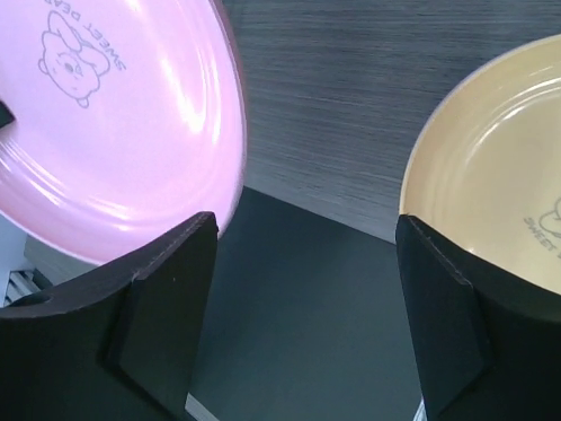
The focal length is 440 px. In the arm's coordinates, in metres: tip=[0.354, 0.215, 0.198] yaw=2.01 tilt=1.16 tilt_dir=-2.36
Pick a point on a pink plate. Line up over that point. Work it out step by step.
Pink plate: pixel (87, 16)
Where the gripper would land: (464, 232)
Gap right in the picture ≈ -0.076 m
Gap up in the picture ≈ 0.080 m
Picture right, in the arm's axes = (cos(yaw), sin(yaw)) = (cos(2.01), sin(2.01)) = (-0.425, 0.905)
Picture up, in the arm's axes = (-sin(yaw), cos(yaw)) = (-0.905, -0.425)
Move = gap right × picture right + gap up × picture up = -0.076 × (-0.425, 0.905) + 0.080 × (-0.905, -0.425) = (-0.040, -0.103) m
New position = tip + move = (0.354, 0.215) + (-0.040, -0.103) = (0.314, 0.112) m
Distance to move = √((-0.040)² + (-0.103)²) = 0.110 m
Lined up before moving (within 0.02 m)? 0.110 ≥ 0.02, so no
